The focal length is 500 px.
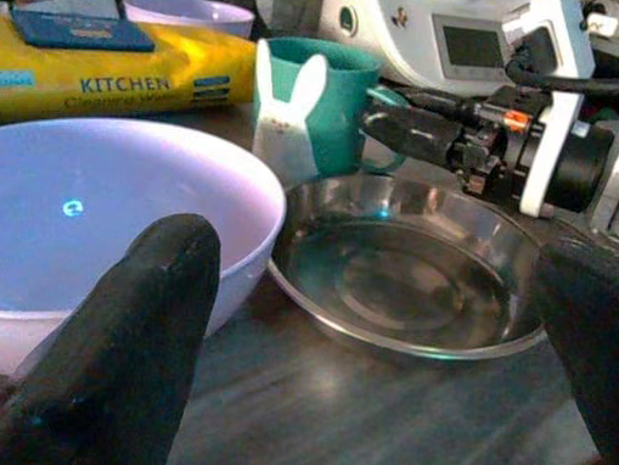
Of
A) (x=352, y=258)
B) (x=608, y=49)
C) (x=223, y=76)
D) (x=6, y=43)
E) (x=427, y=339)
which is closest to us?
(x=427, y=339)

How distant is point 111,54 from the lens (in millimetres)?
367

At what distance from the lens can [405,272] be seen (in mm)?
267

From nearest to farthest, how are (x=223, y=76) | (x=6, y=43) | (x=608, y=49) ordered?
(x=6, y=43) → (x=223, y=76) → (x=608, y=49)

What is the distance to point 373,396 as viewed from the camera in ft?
0.65

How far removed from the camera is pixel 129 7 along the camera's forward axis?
49.4 cm

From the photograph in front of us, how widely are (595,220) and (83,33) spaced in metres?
0.37

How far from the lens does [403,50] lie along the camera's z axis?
540 millimetres

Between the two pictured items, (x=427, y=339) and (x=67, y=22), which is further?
(x=67, y=22)

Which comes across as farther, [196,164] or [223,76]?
[223,76]

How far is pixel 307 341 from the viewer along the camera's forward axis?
219mm

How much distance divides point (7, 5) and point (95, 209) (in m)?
0.37

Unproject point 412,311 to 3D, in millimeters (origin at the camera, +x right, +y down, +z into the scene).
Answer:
(52, 39, 245)

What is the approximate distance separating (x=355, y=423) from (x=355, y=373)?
24mm

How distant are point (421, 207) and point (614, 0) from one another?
2.441 ft

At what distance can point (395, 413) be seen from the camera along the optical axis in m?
0.19

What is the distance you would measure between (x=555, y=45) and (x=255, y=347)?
0.620 ft

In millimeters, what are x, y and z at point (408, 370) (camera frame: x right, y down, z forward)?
(43, 60, 213)

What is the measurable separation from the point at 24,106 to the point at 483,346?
0.32 meters

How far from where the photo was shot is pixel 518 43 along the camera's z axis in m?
0.22

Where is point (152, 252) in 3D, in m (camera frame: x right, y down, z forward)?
(-0.025, 0.003, 0.082)

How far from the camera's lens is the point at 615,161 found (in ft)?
0.73

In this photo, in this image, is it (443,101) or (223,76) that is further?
(223,76)
